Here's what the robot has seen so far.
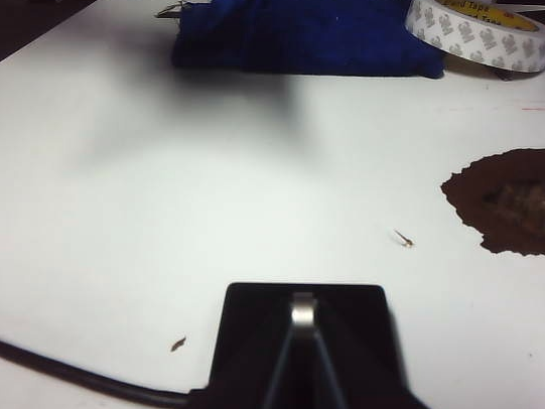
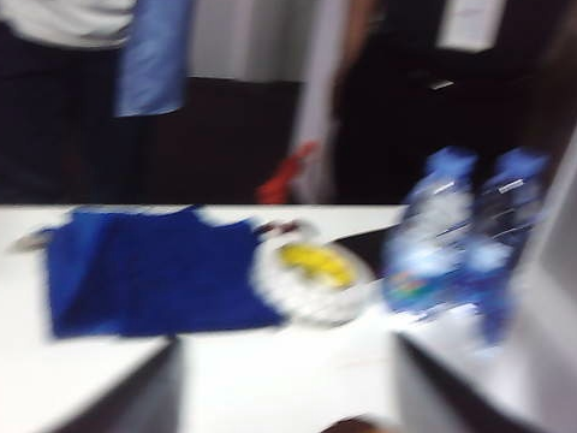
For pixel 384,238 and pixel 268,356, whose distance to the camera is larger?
Pixel 384,238.
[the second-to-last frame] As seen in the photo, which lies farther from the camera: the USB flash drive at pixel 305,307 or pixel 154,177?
Pixel 154,177.
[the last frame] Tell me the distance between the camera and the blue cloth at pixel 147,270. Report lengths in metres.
0.510 m.
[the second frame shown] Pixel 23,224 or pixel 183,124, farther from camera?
Pixel 183,124.
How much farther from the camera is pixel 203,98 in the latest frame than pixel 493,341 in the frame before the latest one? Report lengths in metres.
2.945 m.
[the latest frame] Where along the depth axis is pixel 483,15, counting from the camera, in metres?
0.836 m.
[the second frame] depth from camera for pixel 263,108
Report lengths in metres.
3.047 m.
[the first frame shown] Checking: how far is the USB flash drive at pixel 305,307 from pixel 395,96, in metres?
0.238 m.
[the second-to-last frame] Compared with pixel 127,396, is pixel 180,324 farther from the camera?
Yep.
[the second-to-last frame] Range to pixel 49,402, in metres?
0.134 m.
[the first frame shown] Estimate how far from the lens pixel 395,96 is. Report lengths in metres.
0.298 m.
